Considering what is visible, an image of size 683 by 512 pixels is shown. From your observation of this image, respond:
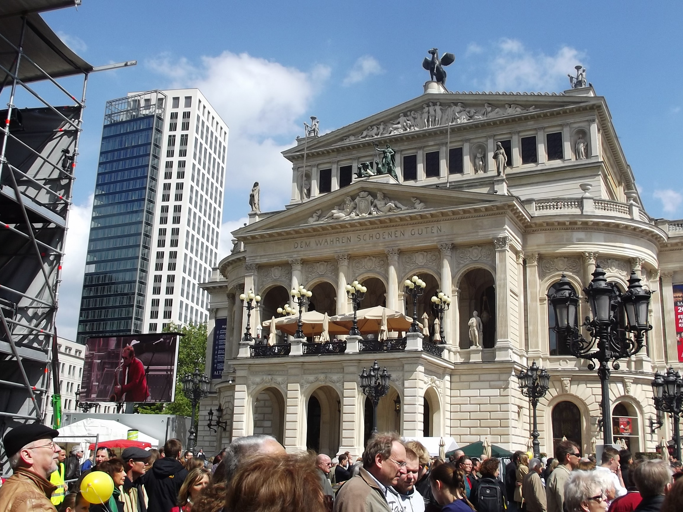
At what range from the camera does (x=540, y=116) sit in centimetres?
4492

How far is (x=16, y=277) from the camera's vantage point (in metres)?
21.6

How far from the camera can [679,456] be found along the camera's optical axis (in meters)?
22.2

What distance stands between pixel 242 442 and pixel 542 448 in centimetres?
3514

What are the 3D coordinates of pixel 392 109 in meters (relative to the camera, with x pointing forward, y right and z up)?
(49.84, 3.57, 10.15)

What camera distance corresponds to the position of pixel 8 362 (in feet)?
68.4

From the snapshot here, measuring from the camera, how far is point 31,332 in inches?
819

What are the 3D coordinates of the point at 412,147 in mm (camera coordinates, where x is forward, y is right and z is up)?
(48693, 4801, 7332)

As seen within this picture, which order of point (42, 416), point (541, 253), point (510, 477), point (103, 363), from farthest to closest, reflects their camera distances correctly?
point (541, 253) > point (103, 363) > point (42, 416) > point (510, 477)

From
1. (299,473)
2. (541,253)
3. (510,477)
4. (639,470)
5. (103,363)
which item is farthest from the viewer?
(541,253)

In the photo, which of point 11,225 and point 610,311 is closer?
point 610,311

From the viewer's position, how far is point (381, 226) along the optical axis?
39788mm

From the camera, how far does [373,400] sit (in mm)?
27271

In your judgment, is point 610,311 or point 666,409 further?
point 666,409

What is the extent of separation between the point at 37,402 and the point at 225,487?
17.0 metres

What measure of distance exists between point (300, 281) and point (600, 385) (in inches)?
693

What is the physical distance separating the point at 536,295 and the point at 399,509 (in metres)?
35.0

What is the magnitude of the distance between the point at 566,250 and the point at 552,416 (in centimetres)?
901

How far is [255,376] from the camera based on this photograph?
36351 millimetres

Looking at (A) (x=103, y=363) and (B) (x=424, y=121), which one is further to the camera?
(B) (x=424, y=121)

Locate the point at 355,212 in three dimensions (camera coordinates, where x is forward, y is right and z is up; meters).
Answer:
(40.59, 0.82, 2.47)

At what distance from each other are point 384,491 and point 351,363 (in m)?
28.5

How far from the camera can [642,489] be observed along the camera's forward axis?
6.00m
